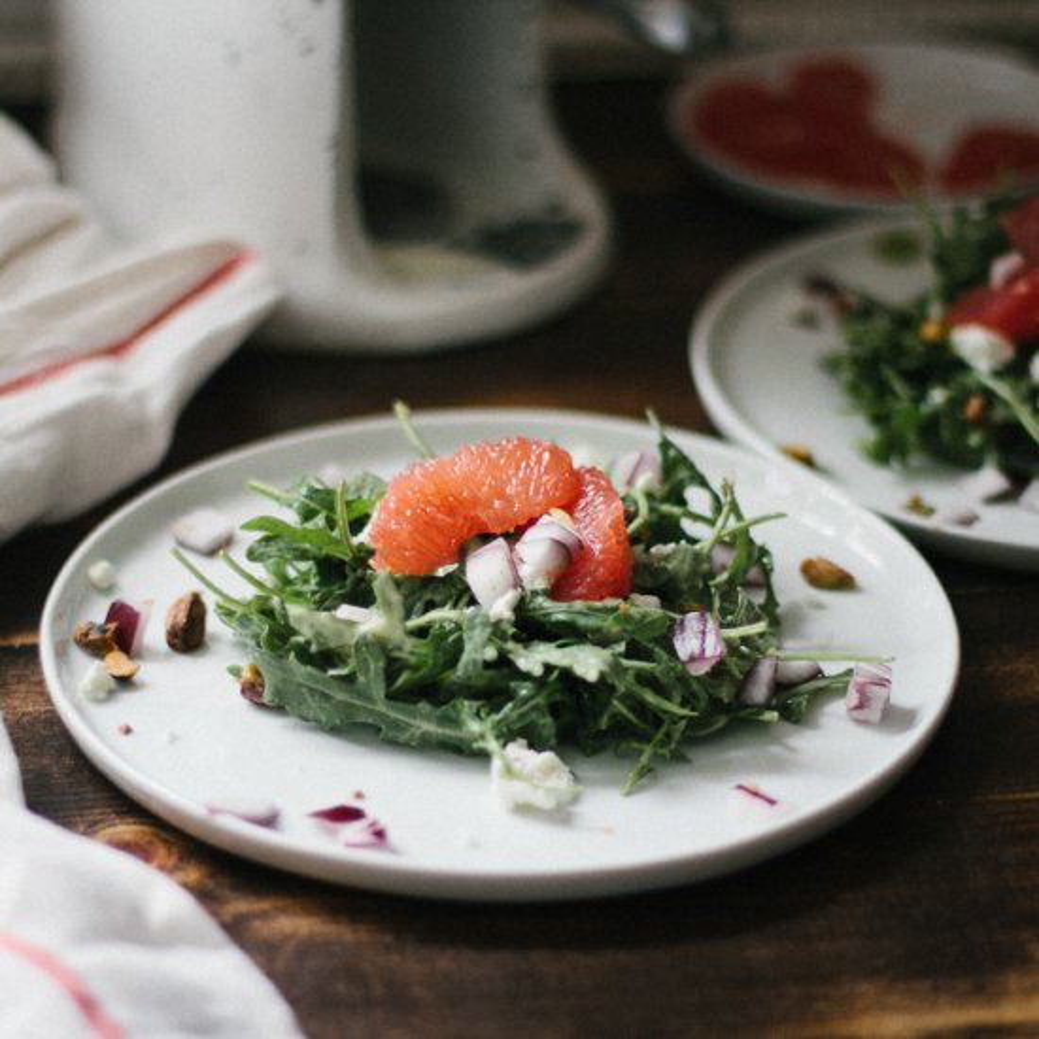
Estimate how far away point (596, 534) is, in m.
0.577
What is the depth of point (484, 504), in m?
0.585
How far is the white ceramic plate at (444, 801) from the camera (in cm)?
56.0
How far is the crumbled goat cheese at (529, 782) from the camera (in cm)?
54.9
